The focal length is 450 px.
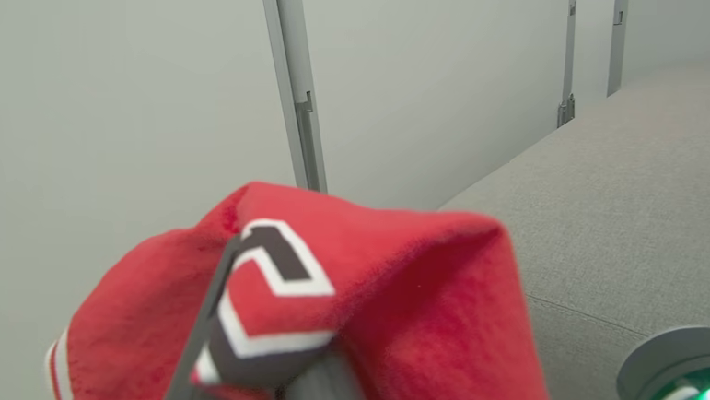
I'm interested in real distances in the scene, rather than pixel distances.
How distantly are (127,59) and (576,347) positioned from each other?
0.554 metres

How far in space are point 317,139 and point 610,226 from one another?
1.424 ft

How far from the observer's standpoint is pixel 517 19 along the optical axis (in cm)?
124.2

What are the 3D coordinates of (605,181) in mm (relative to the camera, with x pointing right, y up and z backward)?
(300, 22, -611)

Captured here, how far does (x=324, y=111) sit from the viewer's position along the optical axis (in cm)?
77.7

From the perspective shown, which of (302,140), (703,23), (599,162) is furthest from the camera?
(703,23)

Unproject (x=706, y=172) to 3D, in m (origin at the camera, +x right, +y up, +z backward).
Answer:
(0.403, 0.031, -0.593)

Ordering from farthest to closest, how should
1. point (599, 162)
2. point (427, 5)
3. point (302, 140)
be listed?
point (427, 5)
point (302, 140)
point (599, 162)

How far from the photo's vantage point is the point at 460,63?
1.077 m

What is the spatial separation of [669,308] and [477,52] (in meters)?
0.827

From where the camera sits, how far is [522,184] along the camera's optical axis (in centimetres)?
65.3

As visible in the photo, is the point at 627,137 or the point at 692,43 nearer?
the point at 627,137

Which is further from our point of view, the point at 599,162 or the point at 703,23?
the point at 703,23

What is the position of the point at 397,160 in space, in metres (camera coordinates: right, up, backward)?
(0.082, 0.081, -0.966)

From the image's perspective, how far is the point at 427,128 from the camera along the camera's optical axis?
3.366 ft

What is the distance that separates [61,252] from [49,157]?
112 mm

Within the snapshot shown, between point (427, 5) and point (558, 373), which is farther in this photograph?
point (427, 5)

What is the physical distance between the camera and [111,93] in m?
0.492

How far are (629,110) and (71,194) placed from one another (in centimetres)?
88.6

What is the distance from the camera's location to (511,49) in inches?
49.30

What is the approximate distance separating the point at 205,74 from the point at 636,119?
678mm

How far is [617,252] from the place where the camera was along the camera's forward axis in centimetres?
48.2

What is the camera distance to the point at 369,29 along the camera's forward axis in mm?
823
